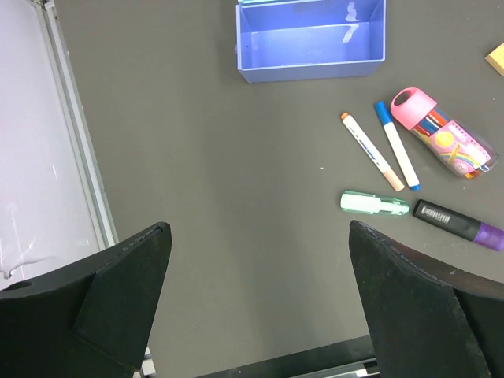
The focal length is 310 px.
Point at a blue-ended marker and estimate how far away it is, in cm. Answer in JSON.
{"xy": [402, 157], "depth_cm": 39.2}
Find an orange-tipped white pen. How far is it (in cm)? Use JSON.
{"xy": [365, 142], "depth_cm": 40.0}
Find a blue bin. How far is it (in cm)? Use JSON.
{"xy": [298, 39], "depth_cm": 41.7}
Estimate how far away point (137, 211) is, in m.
0.460
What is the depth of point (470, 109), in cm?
38.7
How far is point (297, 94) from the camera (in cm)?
42.5
